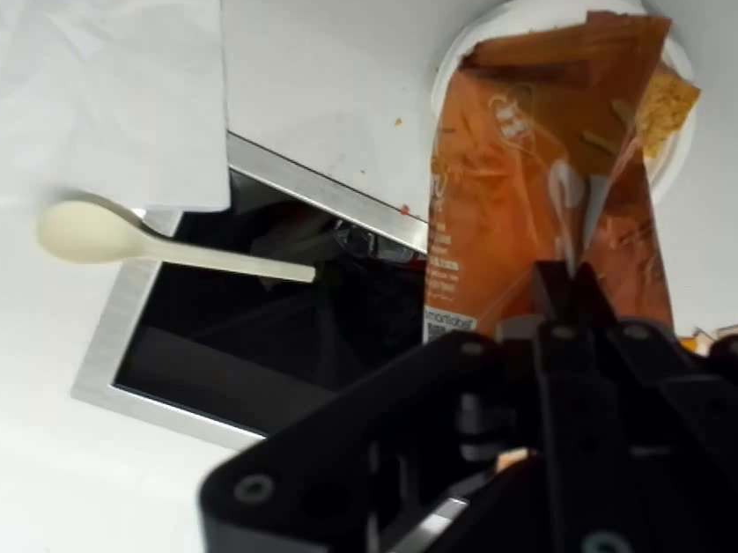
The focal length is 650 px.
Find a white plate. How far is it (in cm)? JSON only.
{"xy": [553, 5], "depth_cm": 33.8}
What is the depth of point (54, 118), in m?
0.331
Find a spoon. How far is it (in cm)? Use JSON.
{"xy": [91, 232], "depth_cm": 35.0}
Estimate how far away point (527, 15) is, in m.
0.338
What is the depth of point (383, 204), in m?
0.372
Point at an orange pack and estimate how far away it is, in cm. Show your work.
Position in the image: (537, 166)
Opposite edges: (432, 177), (645, 177)
Size in pixels = 645 - 432 = 213 px
True size ~ 5.7 cm
Distance = focal length * true size / size in pixels = 650 * 5.7 / 213 = 17.4 cm
